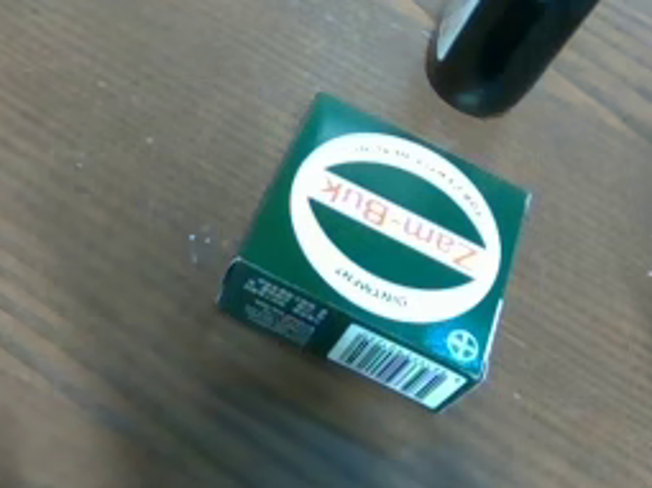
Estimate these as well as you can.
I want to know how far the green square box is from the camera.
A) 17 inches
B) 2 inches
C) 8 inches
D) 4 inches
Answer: C
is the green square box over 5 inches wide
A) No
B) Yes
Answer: A
